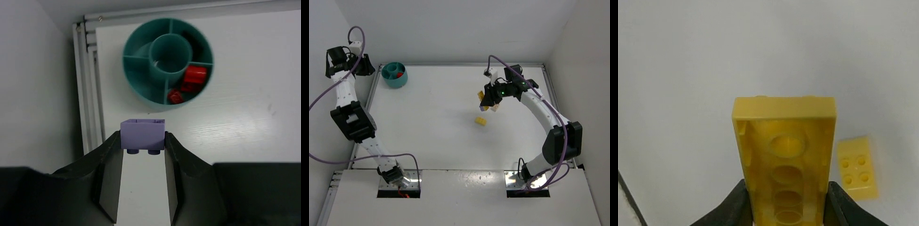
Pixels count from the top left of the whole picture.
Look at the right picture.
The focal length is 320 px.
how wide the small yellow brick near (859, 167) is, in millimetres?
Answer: 32 mm
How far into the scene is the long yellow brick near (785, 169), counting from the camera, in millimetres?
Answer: 117 mm
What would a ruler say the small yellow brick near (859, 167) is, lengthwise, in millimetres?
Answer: 61 mm
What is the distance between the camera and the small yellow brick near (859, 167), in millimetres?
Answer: 309 mm
